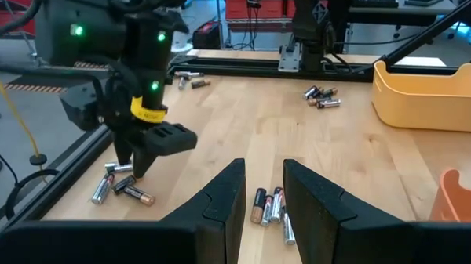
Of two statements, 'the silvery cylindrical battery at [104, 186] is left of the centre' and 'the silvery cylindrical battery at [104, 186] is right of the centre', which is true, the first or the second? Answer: the first
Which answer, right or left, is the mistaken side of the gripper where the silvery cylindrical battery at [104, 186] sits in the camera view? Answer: right
